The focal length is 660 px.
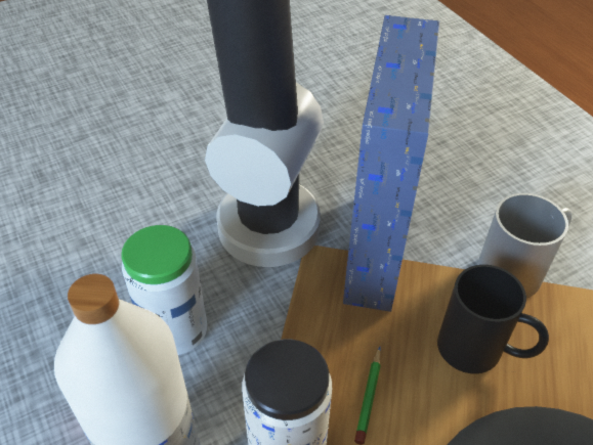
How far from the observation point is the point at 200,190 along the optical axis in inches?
36.47

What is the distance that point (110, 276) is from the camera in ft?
2.70

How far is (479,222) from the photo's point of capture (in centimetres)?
89.1

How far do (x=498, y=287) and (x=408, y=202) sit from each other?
161mm

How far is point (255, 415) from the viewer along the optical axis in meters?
0.56

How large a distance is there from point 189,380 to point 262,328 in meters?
0.10

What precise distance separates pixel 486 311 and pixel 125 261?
1.339ft

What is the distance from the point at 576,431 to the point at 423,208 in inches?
13.73

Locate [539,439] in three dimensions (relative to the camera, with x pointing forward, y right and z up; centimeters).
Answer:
(67.4, 25.0, -22.4)

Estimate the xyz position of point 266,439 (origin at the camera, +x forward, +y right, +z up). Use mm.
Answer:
(583, -26, -194)

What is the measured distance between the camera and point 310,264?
839 mm

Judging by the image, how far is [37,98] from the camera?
1063 millimetres

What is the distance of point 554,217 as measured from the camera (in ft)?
2.55

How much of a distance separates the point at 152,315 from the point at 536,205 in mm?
502

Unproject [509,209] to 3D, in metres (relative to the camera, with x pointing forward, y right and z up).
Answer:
(0.795, 0.257, 0.016)

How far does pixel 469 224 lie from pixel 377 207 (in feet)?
0.89

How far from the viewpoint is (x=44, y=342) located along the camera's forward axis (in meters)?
0.76

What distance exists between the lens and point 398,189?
0.64 m
